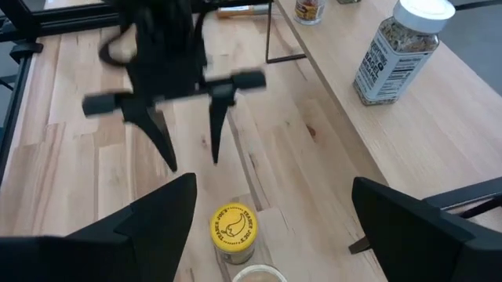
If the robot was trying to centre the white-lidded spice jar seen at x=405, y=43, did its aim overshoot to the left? yes
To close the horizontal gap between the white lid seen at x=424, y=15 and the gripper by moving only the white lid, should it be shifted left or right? left
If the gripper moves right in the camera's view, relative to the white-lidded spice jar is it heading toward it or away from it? toward it
